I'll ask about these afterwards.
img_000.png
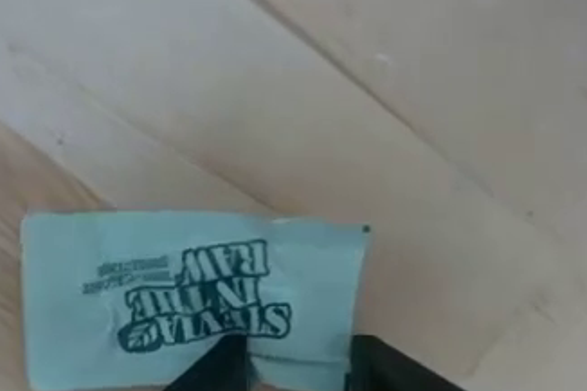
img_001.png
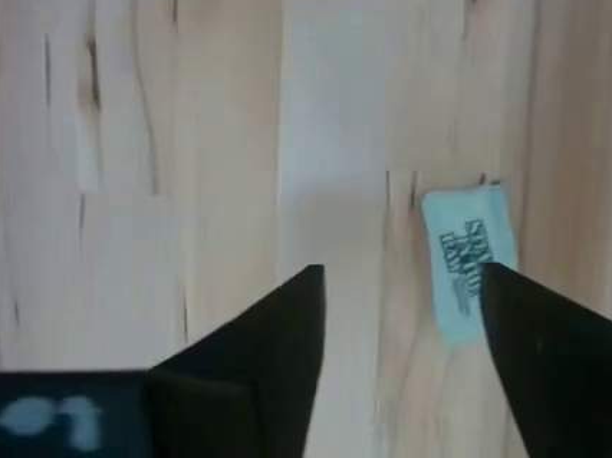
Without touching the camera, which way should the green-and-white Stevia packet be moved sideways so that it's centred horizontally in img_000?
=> right
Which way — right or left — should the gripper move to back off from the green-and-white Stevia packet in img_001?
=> left
